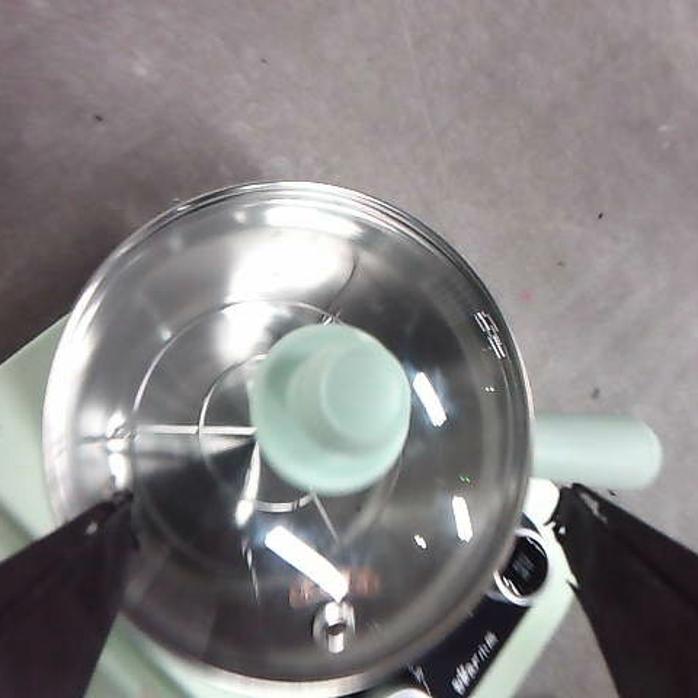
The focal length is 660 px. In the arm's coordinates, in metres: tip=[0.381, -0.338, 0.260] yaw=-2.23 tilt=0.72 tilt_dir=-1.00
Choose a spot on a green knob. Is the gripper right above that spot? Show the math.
Green knob: pixel (329, 406)
Spot straight below the gripper: (272, 530)
Gap right in the picture ≈ 0.004 m
Gap up in the picture ≈ 0.028 m
Picture right, in the arm's axes = (cos(yaw), sin(yaw)) = (cos(-2.23), sin(-2.23)) = (-0.612, -0.790)
Picture up, in the arm's axes = (-sin(yaw), cos(yaw)) = (0.790, -0.612)
Move = gap right · picture right + gap up · picture up = 0.004 · (-0.612, -0.790) + 0.028 · (0.790, -0.612) = (0.020, -0.020) m
Goal = tip + move = (0.381, -0.338) + (0.020, -0.020) = (0.401, -0.358) m
Length of the move = √(0.020² + (-0.020)²) = 0.028 m
Lined up (within 0.02 m)? 0.028 ≥ 0.02, so no
